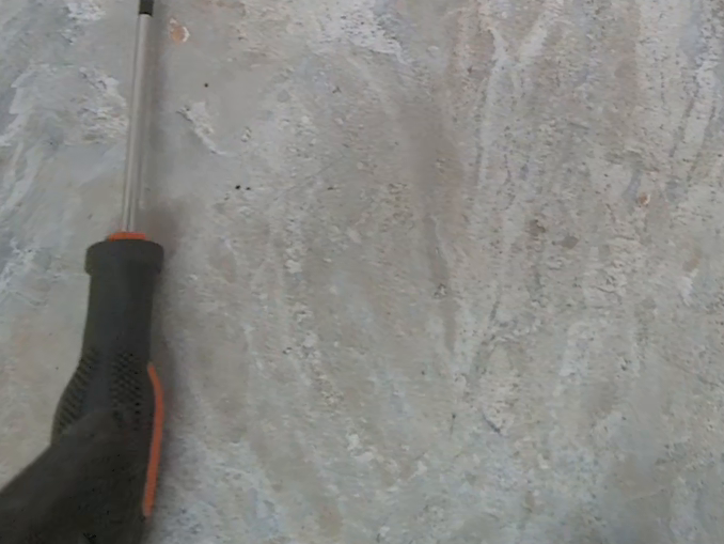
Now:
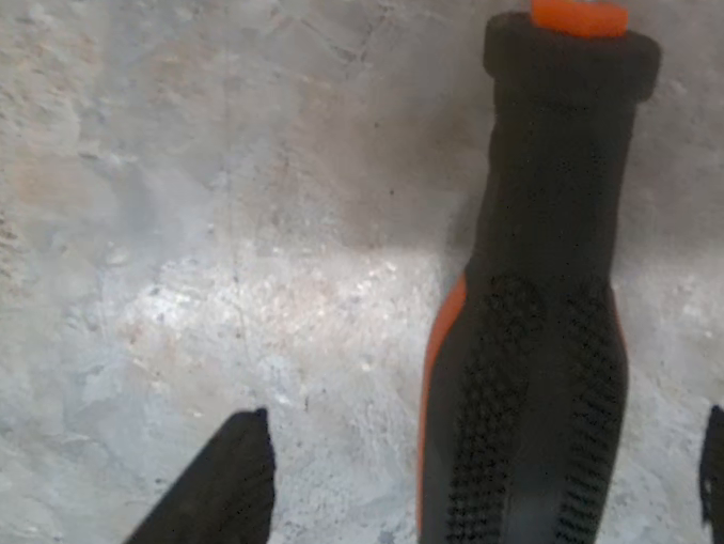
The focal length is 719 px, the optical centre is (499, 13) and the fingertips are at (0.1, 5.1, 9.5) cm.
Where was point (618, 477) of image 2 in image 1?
[184, 509]
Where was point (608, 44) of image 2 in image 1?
[137, 242]
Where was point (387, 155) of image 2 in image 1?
[55, 349]
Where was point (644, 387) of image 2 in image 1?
[198, 445]
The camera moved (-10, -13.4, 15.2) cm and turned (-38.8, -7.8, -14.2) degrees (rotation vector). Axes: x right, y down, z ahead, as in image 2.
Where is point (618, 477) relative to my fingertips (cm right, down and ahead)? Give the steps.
Same point in image 1: (184, 509)
Lens distortion: small
Corrected for the turn = (184, 509) rotated by (38.8, 7.8, 14.2) degrees = (299, -105)
Shift in y = -105 - 477 = -582 px
Pixels from centre = -105 - 13 = -118 px
Depth = (focal length * move down - pixels from centre * move ahead) / shift = (719 * (-13.4) - (-118) * 15.2) / (-582) = (-9634.6 - (-1793.6)) / (-582) = -7841 / (-582) = 13.5 cm
Right of the camera: about 2.3 cm
Down from the camera: about 8.1 cm
Offset = (right, down, depth) - fingertips = (2.3, 8.1, 13.5) - (0.1, 5.1, 9.5) = (2.2, 3.0, 4.0) cm
Would closing now pinch that exact spot? no
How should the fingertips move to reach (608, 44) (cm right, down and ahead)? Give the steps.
Same point in image 1: (137, 242)
Lens distortion: small, but non-square pixels can throw off triangulation
Depth by eye: about 10.2 cm
Right of the camera = (x - centre x) * depth / focal length = (608 - 499) * 10.2 / 719 = 1.5 cm
Down from the camera = (y - centre y) * depth / focal length = (44 - 13) * 10.2 / 719 = 0.4 cm
Offset = (right, down, depth) - fingertips = (1.5, 0.4, 10.2) - (0.1, 5.1, 9.5) = (1.4, -4.7, 0.7) cm
Would closing now pinch that exact spot? no
